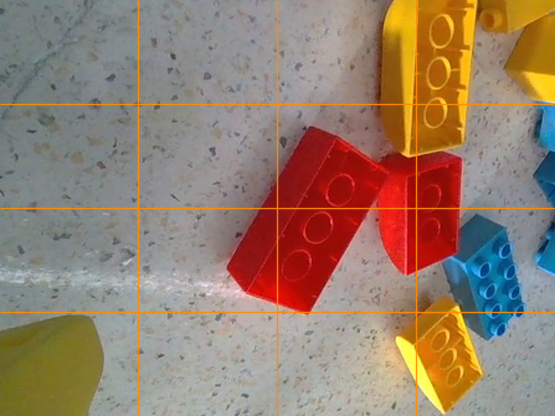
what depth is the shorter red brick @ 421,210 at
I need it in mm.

206

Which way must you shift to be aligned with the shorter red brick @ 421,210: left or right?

right

